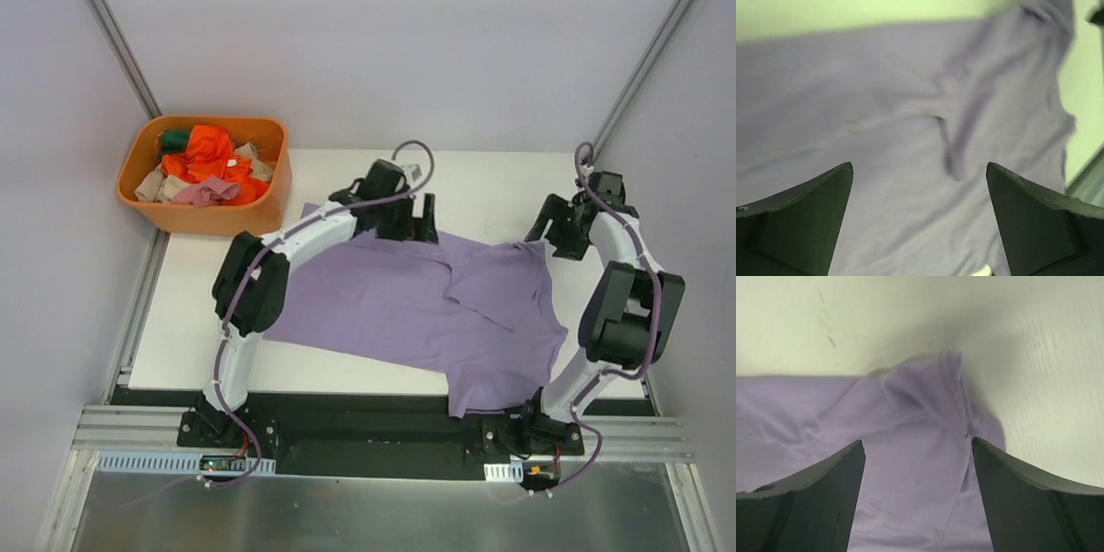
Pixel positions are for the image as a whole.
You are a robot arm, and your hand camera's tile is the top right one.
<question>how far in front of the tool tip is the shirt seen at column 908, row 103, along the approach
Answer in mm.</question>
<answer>98 millimeters.</answer>
